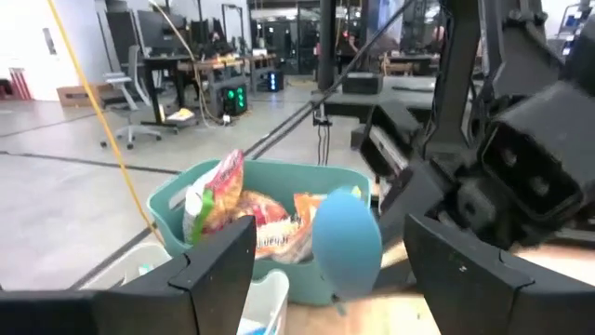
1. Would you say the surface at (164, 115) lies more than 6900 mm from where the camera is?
no
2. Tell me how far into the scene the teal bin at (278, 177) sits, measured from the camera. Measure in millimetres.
481 mm
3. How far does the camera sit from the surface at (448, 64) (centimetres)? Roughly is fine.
42 cm
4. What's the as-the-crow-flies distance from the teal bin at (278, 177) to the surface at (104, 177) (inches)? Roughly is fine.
113 in
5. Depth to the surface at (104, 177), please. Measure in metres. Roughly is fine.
2.75 m
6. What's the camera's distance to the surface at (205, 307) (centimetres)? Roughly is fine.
7 cm
